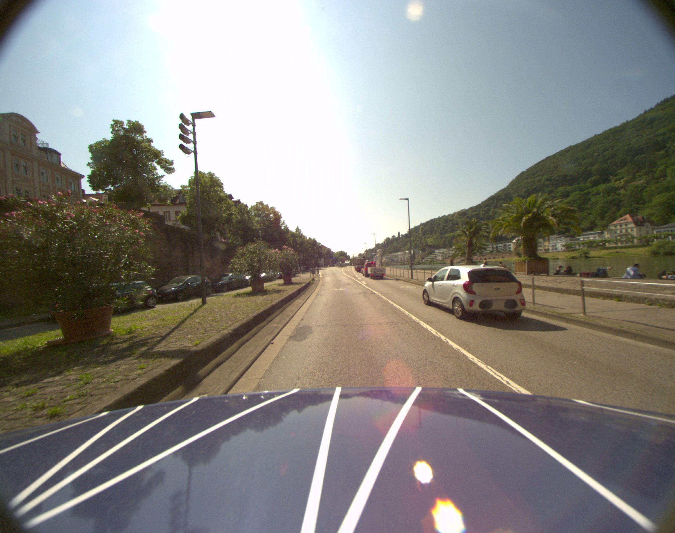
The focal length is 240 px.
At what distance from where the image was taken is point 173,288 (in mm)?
14098

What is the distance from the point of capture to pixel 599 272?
1403 centimetres

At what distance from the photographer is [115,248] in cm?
449

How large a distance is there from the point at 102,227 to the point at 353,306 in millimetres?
7898

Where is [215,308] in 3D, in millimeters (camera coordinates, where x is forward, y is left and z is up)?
(8590, 4481, -1426)

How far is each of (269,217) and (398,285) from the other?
34946 mm

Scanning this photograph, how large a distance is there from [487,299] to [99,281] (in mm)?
8272

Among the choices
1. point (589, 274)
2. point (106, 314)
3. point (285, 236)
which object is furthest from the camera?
point (285, 236)

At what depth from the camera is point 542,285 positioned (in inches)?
441

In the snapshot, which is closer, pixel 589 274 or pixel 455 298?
pixel 455 298

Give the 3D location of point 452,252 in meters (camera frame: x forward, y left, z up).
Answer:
(32.56, -15.66, 2.24)

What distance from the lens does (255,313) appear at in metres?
6.71

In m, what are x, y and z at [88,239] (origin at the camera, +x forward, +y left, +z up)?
(4.21, 4.46, 0.54)

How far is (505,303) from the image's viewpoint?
566 cm

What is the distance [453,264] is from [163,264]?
97.6 ft

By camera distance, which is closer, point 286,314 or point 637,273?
point 286,314

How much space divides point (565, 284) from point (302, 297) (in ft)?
40.4

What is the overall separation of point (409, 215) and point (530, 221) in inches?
343

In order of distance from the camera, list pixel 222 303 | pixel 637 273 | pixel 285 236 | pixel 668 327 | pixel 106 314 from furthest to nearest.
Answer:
pixel 285 236 → pixel 637 273 → pixel 222 303 → pixel 668 327 → pixel 106 314

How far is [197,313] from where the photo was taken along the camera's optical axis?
7.53 m

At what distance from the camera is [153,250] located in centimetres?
493

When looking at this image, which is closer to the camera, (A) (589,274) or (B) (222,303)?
(B) (222,303)

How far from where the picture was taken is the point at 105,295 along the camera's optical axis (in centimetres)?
440
